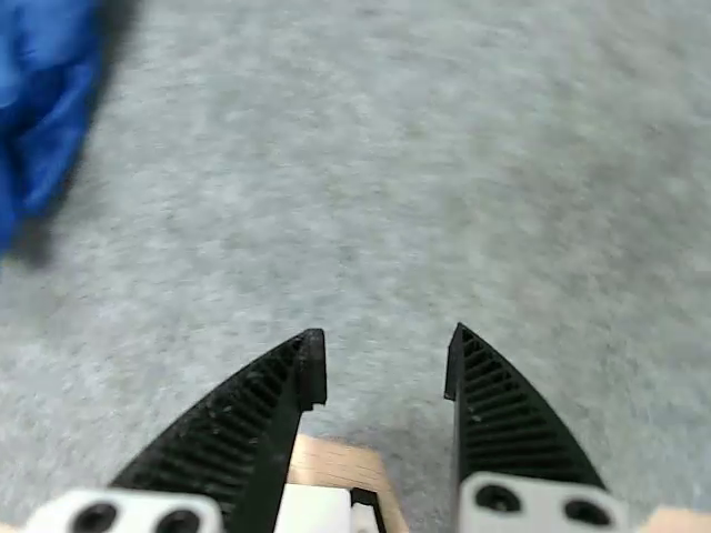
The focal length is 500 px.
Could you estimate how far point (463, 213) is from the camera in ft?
0.825

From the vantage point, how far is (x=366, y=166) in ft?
0.813

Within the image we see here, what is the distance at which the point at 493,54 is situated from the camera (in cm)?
23.9

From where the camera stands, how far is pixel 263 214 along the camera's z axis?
25.1cm

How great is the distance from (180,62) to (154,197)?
65 millimetres

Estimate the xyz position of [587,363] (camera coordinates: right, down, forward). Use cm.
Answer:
(12.7, 5.3, 26.3)

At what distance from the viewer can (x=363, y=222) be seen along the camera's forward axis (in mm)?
252

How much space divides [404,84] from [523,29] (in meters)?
0.060

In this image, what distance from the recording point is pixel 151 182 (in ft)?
0.817

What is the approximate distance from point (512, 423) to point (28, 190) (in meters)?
0.232

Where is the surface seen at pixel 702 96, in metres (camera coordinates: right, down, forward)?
(0.172, -0.079, 0.241)

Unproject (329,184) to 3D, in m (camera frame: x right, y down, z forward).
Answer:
(-0.007, -0.038, 0.249)

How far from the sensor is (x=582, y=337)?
261 mm

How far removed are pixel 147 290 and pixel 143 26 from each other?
0.126 metres

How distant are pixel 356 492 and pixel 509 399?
0.197m

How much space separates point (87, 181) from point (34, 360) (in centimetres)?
9.8

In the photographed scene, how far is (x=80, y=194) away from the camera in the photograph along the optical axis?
0.820 ft

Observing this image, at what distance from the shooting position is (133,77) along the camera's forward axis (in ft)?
0.790
